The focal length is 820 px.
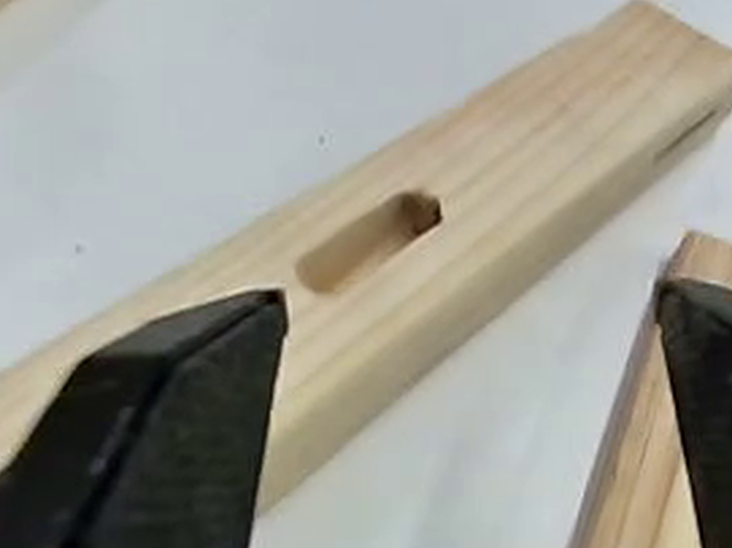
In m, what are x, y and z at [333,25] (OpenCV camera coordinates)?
(-0.009, -0.066, 0.219)

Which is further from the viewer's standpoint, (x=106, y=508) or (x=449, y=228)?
(x=449, y=228)

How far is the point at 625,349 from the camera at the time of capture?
163mm

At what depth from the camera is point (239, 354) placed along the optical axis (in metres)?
0.09

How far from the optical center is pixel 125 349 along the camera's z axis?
81mm

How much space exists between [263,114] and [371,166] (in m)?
0.04

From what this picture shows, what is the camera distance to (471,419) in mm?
152

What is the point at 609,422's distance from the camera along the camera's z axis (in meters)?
0.15

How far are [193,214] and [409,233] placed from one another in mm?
45

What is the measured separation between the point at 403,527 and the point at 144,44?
0.14 meters

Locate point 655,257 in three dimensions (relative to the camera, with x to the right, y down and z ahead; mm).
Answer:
(65, -3, 178)

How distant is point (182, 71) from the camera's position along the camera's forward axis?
0.672ft

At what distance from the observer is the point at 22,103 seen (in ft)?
0.64

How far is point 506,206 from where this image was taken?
0.16 m

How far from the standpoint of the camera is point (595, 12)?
230 mm

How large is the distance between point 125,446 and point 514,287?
4.29 inches

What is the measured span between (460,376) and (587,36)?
3.76 inches

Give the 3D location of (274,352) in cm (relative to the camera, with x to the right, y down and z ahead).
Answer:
(-1.0, 0.9, 10.0)

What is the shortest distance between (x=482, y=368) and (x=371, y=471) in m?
0.03

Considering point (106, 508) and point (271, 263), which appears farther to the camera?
point (271, 263)
